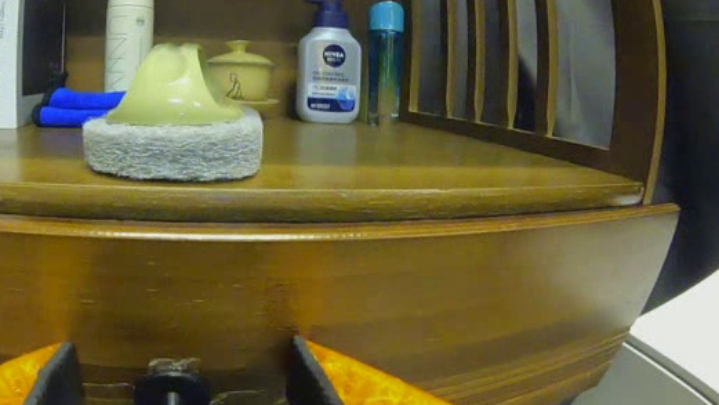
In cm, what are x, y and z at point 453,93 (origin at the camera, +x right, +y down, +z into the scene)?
(10.3, -12.3, 45.1)

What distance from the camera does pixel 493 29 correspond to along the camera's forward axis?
380 millimetres

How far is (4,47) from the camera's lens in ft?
0.718

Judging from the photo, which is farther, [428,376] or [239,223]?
[428,376]

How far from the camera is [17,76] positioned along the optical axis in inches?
9.11

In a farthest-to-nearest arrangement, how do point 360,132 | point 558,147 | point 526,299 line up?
1. point 360,132
2. point 558,147
3. point 526,299

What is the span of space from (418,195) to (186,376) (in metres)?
0.109

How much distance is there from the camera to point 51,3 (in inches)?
11.70

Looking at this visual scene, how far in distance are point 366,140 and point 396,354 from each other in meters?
0.190

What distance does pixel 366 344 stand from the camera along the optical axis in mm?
162

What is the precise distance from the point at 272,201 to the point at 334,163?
6.9cm

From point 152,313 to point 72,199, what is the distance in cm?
5.0

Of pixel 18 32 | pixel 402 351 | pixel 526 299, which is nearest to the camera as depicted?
pixel 402 351

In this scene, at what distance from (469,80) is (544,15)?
12.0cm

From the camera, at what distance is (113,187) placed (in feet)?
0.426

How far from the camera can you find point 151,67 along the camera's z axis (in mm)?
158

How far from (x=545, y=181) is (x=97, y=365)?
21.6cm

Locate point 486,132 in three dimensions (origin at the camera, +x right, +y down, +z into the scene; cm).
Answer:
(12.0, -6.8, 39.9)

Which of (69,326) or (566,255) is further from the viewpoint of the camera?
(566,255)

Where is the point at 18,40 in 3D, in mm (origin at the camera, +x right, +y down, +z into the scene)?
(-225, -131, 226)

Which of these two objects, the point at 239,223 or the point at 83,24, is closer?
the point at 239,223

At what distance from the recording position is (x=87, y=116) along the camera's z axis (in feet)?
0.870

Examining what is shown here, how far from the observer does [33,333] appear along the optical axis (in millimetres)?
114
